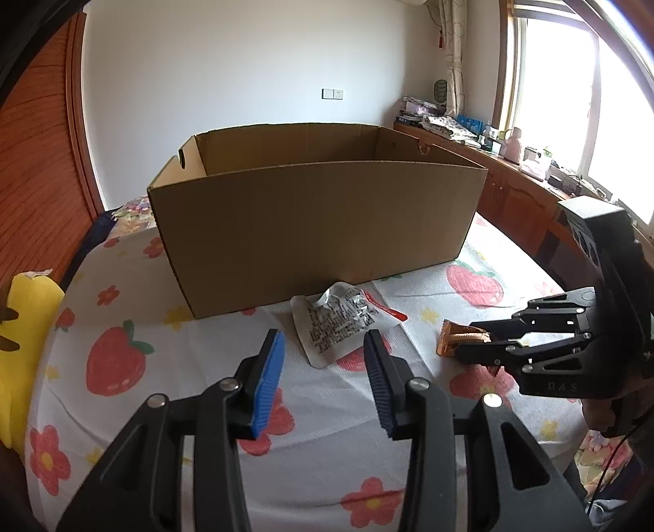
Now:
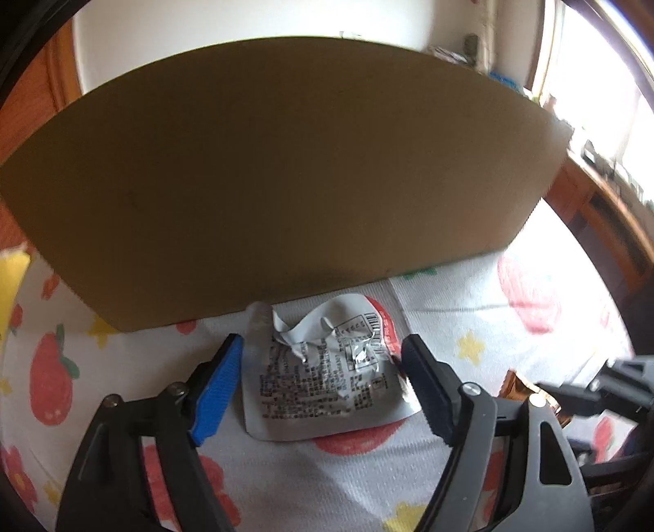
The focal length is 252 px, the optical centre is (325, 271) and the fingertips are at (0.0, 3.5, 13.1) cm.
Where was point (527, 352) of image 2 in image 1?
[472, 317]
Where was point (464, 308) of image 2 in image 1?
[422, 294]
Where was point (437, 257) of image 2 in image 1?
[402, 267]
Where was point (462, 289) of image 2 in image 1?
[420, 284]
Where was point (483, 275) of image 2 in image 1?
[436, 276]
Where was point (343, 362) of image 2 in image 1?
[350, 305]
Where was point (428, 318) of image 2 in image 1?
[398, 300]
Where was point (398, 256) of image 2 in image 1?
[377, 265]
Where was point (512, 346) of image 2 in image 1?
[460, 314]
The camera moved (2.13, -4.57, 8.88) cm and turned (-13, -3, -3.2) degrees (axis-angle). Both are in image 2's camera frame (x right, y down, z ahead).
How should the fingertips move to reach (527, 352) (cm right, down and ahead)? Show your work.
Same point in image 1: (472, 317)
Lens distortion: too large to triangulate
Depth: about 11.4 cm
Right of the camera: about 12.7 cm
Down from the camera: about 5.1 cm
Offset = (right, down, depth) - fingertips = (12.7, 5.1, 11.4) - (0.0, 3.5, 13.1) = (12.7, 1.6, -1.7) cm
Between the fingers? no
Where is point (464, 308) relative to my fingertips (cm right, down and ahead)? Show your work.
Same point in image 1: (422, 294)
Lens distortion: large, but it mostly cancels out here
Corrected for the turn = (422, 294) rotated by (13, 3, 3.2) degrees = (438, 242)
Shift in y = 242 - 308 = -66 px
Pixels from centre = 242 - 271 = -29 px
Depth = (focal length * move down - pixels from centre * move ahead) / shift = (252 * (-4.57) - (-29) * 8.88) / (-66) = (-1151.64 - (-257.52)) / (-66) = -894.12 / (-66) = 13.5 cm
Right of the camera: about 8.5 cm
Down from the camera: about 2.3 cm
Offset = (right, down, depth) - fingertips = (8.5, 2.3, 13.5) - (0.0, 3.5, 13.1) = (8.5, -1.2, 0.4) cm
Between the fingers? no
